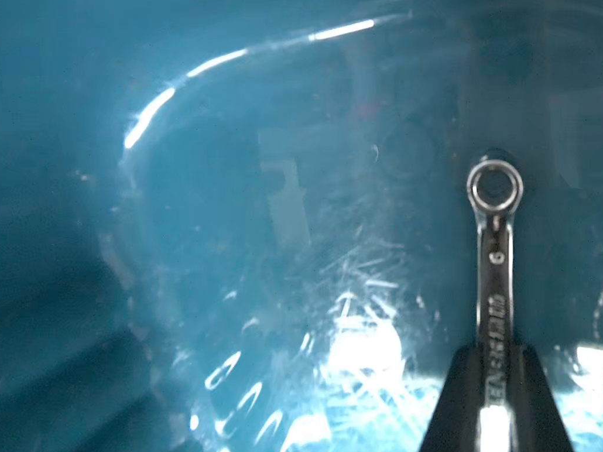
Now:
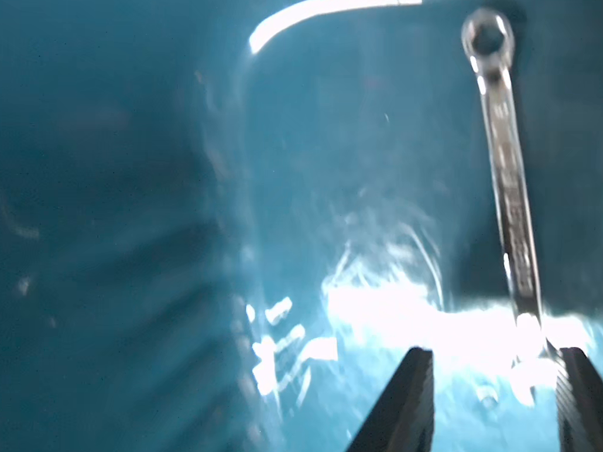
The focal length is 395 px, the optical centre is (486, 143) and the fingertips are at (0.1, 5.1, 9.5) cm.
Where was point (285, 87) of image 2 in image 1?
[190, 162]
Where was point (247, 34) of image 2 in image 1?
[136, 117]
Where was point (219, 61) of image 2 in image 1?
[106, 153]
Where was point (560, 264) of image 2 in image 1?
[552, 297]
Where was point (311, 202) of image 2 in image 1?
[241, 287]
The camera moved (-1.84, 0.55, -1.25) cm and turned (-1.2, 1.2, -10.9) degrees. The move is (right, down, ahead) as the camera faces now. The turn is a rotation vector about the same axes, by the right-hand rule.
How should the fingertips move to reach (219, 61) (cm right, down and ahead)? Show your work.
Same point in image 1: (106, 153)
Lens distortion: small
With the camera's turn undone = (106, 153) rotated by (1.2, -1.2, 10.9) degrees = (95, 70)
Parallax in x = 95 - 219 = -124 px
Pixels from centre = 95 - 486 = -391 px
Depth = (focal length * move right - pixels from centre * move ahead) / parallax = (395 * (-1.84) - (-391) * (-1.25)) / (-124) = (-726.8 - 488.75) / (-124) = -1215.55 / (-124) = 9.8 cm
Right of the camera: about -6.7 cm
Down from the camera: about -1.9 cm
From the fingertips = (right, down, depth) - fingertips = (-6.7, -1.9, 9.8) - (0.1, 5.1, 9.5) = (-6.8, -7.0, 0.3) cm
Between the fingers? no
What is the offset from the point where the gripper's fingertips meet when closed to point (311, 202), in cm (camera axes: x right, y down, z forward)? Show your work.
Same point in image 1: (241, 287)
Lens distortion: small
With the camera's turn undone = (241, 287) rotated by (1.2, -1.2, 10.9) degrees = (209, 230)
Parallax in x = 209 - 311 = -102 px
Pixels from centre = 209 - 486 = -277 px
Depth = (focal length * move right - pixels from centre * move ahead) / parallax = (395 * (-1.84) - (-277) * (-1.25)) / (-102) = (-726.8 - 346.25) / (-102) = -1073.05 / (-102) = 10.5 cm
Right of the camera = (x - centre x) * depth / focal length = (311 - 486) * 10.5 / 395 = -4.7 cm
Down from the camera = (y - centre y) * depth / focal length = (202 - 143) * 10.5 / 395 = 1.6 cm
From the fingertips = (right, down, depth) - fingertips = (-4.7, 1.6, 10.5) - (0.1, 5.1, 9.5) = (-4.8, -3.5, 1.0) cm
Between the fingers? no
